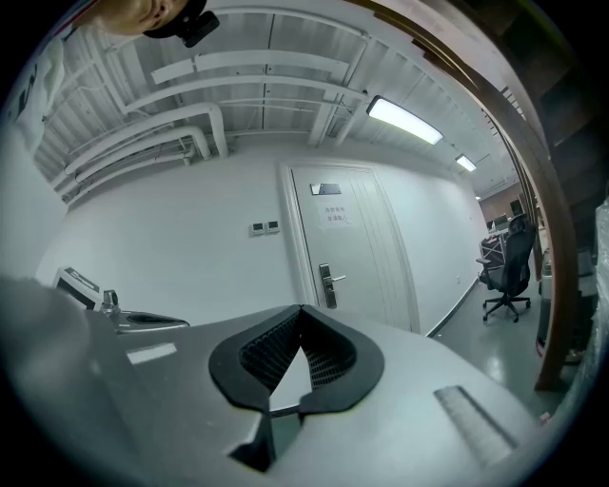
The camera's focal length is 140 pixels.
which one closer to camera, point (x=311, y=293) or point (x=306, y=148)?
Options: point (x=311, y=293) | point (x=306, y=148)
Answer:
point (x=311, y=293)
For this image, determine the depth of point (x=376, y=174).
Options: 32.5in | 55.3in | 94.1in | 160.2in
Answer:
55.3in
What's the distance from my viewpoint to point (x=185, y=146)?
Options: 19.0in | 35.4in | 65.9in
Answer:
35.4in
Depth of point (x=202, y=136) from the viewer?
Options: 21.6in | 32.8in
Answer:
32.8in
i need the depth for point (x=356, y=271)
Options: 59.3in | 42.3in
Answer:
42.3in
